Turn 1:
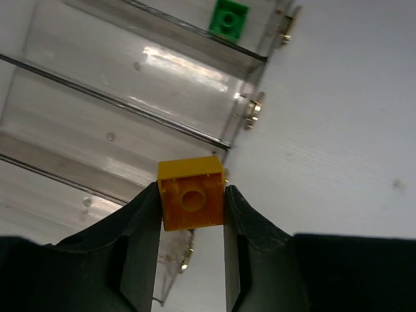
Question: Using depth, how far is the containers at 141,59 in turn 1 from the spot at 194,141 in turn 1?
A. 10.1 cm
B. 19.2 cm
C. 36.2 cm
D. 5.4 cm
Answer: A. 10.1 cm

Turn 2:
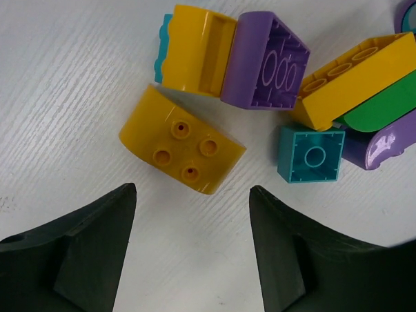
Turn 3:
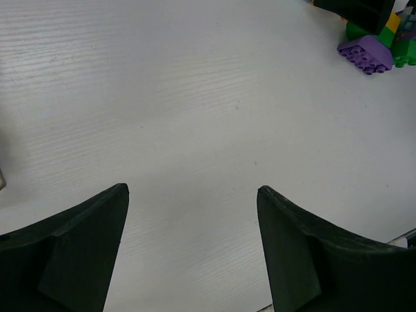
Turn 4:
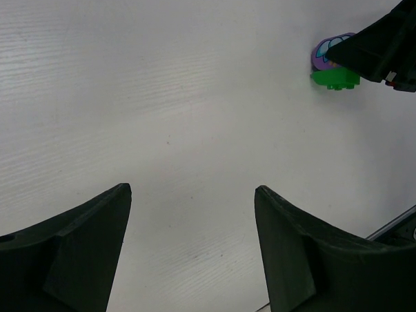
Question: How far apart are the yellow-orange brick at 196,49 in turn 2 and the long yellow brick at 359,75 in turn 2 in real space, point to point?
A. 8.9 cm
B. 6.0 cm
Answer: A. 8.9 cm

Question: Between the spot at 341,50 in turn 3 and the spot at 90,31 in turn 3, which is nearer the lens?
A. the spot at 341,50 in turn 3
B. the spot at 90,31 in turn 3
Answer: B. the spot at 90,31 in turn 3

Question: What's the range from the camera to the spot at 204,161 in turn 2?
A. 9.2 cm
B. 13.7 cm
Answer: B. 13.7 cm

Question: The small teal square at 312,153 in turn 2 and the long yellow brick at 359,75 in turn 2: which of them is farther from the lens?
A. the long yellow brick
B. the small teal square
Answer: B. the small teal square

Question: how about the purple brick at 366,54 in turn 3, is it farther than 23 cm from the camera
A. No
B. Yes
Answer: B. Yes

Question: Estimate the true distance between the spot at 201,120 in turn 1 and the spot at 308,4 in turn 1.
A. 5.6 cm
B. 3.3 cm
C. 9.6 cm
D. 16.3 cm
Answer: D. 16.3 cm

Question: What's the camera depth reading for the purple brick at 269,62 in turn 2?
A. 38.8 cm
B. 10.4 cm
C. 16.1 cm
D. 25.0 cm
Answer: B. 10.4 cm

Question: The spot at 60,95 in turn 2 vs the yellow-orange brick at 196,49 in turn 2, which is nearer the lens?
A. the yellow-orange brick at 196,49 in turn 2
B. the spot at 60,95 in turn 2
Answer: A. the yellow-orange brick at 196,49 in turn 2

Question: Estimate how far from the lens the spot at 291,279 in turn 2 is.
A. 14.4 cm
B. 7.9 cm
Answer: B. 7.9 cm

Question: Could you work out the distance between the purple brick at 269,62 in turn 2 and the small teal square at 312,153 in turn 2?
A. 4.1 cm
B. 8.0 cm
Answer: B. 8.0 cm

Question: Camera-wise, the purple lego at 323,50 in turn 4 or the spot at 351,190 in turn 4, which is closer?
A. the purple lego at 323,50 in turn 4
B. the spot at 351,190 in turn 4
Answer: A. the purple lego at 323,50 in turn 4

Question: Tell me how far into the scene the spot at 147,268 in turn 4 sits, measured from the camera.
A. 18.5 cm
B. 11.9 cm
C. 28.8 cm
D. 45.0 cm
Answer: C. 28.8 cm

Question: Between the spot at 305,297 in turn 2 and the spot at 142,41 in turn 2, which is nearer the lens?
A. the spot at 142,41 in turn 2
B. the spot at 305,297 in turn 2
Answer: B. the spot at 305,297 in turn 2

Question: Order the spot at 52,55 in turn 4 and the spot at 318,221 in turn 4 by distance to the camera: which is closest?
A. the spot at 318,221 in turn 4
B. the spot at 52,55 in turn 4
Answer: A. the spot at 318,221 in turn 4

